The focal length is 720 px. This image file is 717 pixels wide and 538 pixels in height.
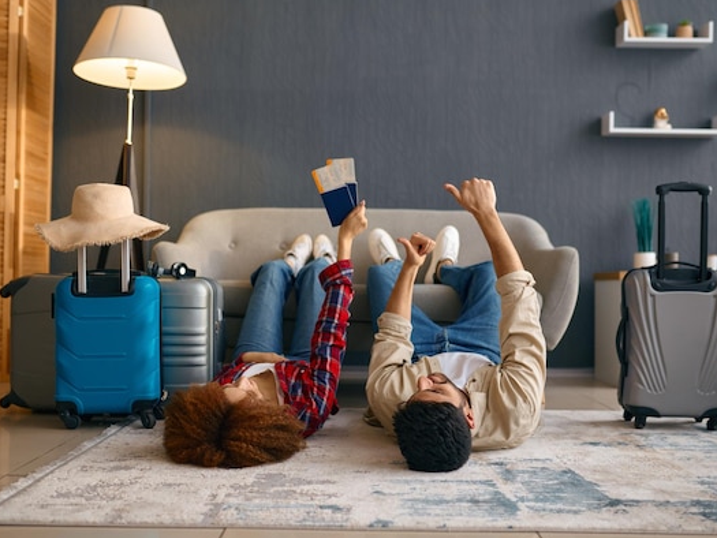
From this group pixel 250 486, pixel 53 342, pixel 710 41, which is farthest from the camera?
pixel 710 41

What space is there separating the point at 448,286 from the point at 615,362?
4.08 ft

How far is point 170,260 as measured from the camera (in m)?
3.29

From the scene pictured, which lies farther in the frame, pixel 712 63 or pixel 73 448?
pixel 712 63

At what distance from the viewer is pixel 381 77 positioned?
420cm

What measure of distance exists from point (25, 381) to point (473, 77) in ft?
9.48

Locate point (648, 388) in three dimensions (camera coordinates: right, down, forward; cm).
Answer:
(99, 41, 246)

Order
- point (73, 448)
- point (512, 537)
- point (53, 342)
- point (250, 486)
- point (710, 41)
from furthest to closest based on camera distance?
point (710, 41), point (53, 342), point (73, 448), point (250, 486), point (512, 537)

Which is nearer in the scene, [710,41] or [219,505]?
[219,505]

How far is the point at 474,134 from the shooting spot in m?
4.20

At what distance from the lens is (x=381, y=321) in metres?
2.25

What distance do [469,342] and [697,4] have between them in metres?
2.88

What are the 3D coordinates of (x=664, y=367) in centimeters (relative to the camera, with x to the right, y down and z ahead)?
(104, 34, 244)

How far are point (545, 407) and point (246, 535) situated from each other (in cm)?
191

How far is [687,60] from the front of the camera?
420cm

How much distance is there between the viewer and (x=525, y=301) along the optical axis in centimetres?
212

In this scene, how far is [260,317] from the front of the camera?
2842 mm

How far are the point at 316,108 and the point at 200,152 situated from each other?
72 cm

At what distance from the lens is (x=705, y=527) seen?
140 cm

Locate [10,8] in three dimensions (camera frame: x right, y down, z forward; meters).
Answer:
(-1.77, -1.32, 3.70)

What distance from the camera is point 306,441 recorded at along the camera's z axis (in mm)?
2207

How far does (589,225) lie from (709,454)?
7.45 feet
